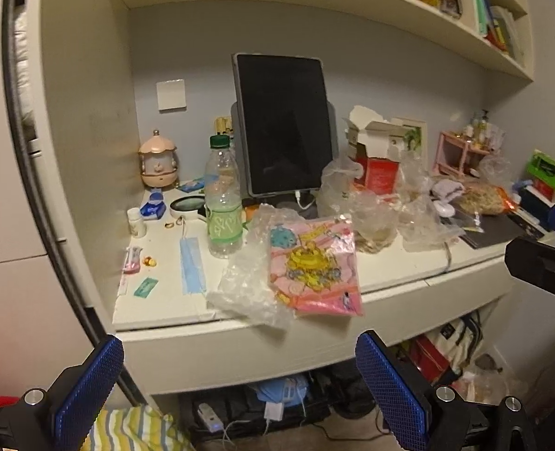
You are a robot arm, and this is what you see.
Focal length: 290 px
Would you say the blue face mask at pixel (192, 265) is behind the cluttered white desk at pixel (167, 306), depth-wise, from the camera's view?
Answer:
Yes
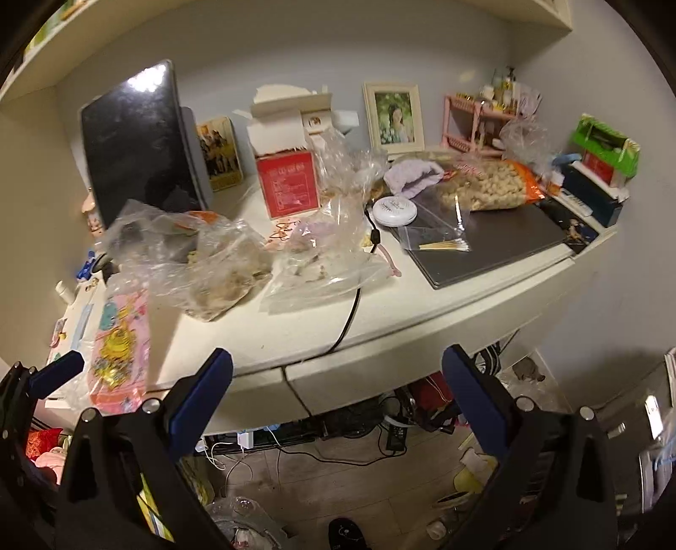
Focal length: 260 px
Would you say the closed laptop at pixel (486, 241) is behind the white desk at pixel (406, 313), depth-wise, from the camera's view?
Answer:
Yes
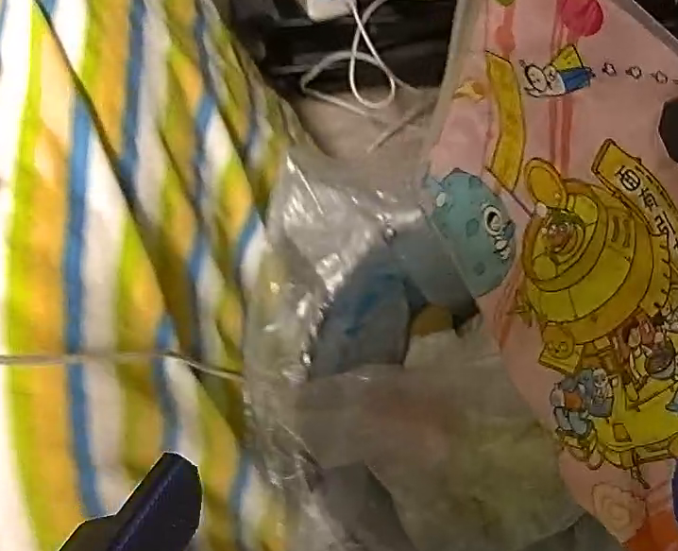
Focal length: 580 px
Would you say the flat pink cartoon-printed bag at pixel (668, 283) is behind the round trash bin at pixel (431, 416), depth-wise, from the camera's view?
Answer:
No
